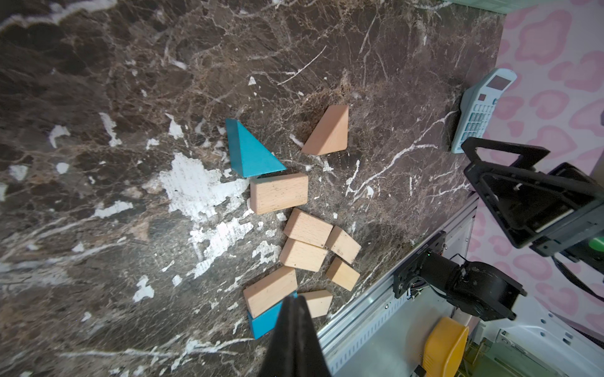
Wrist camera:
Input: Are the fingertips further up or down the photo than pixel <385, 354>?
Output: up
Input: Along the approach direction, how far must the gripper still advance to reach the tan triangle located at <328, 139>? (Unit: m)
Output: 0.139 m
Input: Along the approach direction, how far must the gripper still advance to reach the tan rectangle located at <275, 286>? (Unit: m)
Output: 0.102 m
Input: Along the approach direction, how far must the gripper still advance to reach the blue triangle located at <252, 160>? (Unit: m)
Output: 0.094 m
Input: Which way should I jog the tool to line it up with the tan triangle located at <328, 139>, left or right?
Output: right
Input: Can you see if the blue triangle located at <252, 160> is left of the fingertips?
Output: yes
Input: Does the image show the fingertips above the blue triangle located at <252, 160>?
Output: no
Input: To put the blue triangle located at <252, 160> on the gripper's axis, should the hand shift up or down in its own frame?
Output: up
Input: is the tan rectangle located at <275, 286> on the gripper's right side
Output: no
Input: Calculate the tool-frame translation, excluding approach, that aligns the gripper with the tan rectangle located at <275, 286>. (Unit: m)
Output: 0.022 m left, then 0.109 m down
